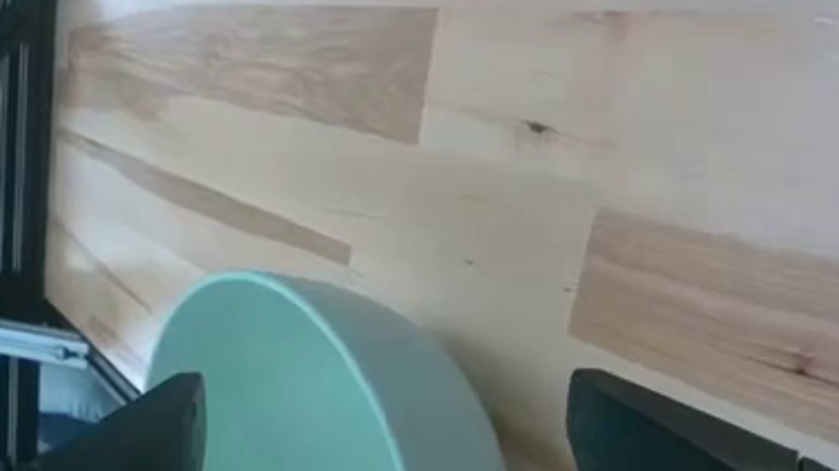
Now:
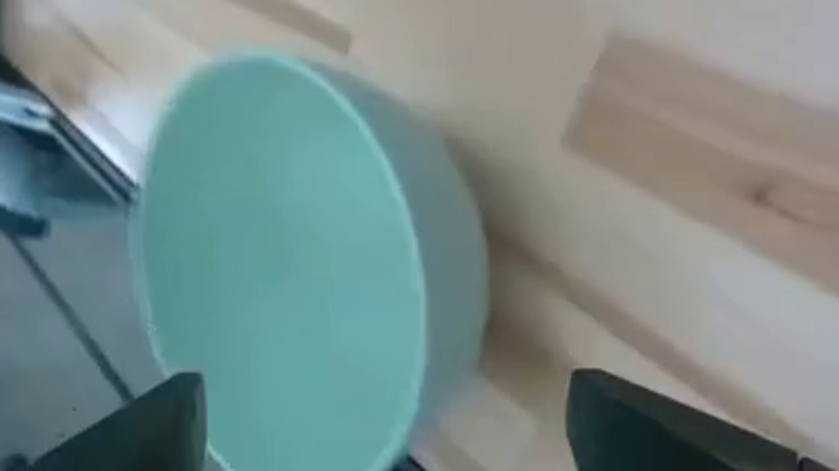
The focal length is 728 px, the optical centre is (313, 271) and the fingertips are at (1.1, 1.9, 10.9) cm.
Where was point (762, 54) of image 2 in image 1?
[759, 211]
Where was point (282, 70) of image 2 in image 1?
[255, 284]
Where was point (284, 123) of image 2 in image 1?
[263, 340]
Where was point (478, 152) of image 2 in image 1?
[480, 349]
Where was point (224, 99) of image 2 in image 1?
[207, 319]
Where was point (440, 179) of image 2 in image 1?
[433, 380]
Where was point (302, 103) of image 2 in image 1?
[276, 318]
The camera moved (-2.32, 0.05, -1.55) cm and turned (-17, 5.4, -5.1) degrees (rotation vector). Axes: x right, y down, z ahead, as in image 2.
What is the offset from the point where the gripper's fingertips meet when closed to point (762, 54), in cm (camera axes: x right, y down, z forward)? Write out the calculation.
Same point in image 1: (759, 211)
Lens distortion: small
Without the rotation = (759, 211) rotated by (17, -5.4, 5.1) degrees = (706, 30)
Shift in x = 706 - 762 = -56 px
Pixels from centre = 706 - 313 = 393 px
Depth = (focal length * move right - pixels from centre * move ahead) / shift = (728 * (-2.32) - 393 * (-1.55)) / (-56) = (-1688.96 - (-609.15)) / (-56) = -1079.81 / (-56) = 19.3 cm
Right of the camera = (x - centre x) * depth / focal length = (762 - 313) * 19.3 / 728 = 11.9 cm
Down from the camera = (y - centre y) * depth / focal length = (54 - 271) * 19.3 / 728 = -5.8 cm
From the fingertips = (right, down, depth) - fingertips = (11.9, -5.8, 19.3) - (1.1, 1.9, 10.9) = (10.8, -7.7, 8.4) cm
Between the fingers? no
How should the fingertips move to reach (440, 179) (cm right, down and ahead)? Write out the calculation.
Same point in image 1: (433, 380)
Lens distortion: small
Without the rotation = (433, 380) rotated by (17, -5.4, 5.1) degrees = (362, 170)
Shift in x = 362 - 440 = -78 px
Pixels from centre = 362 - 313 = 49 px
Depth = (focal length * move right - pixels from centre * move ahead) / shift = (728 * (-2.32) - 49 * (-1.55)) / (-78) = (-1688.96 - (-75.95)) / (-78) = -1613.01 / (-78) = 20.7 cm
Right of the camera = (x - centre x) * depth / focal length = (440 - 313) * 20.7 / 728 = 3.6 cm
Down from the camera = (y - centre y) * depth / focal length = (179 - 271) * 20.7 / 728 = -2.6 cm
From the fingertips = (right, down, depth) - fingertips = (3.6, -2.6, 20.7) - (1.1, 1.9, 10.9) = (2.5, -4.5, 9.8) cm
Between the fingers? no
